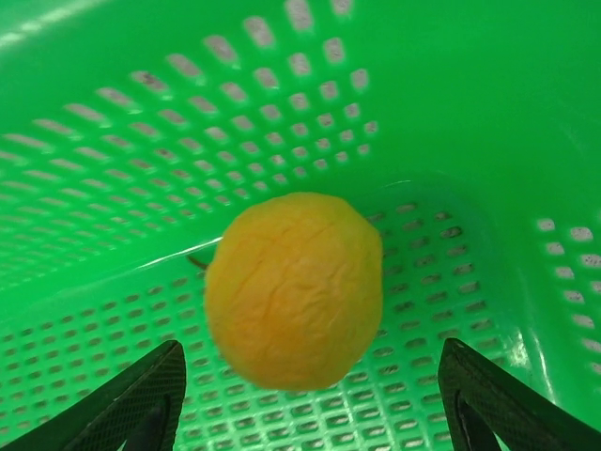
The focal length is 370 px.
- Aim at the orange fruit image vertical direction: Up.
